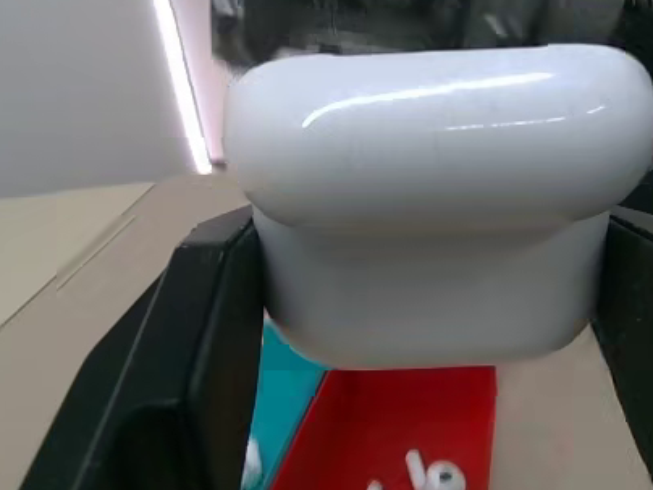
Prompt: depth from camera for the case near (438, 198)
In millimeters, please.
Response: 72mm

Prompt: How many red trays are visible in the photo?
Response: One

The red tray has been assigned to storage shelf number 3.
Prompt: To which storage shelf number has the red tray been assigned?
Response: Shelf number 3

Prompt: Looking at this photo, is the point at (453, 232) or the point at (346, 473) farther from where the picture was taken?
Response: The point at (346, 473)

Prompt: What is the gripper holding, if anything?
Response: A glossy white rounded case

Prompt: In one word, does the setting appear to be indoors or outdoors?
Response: Indoors

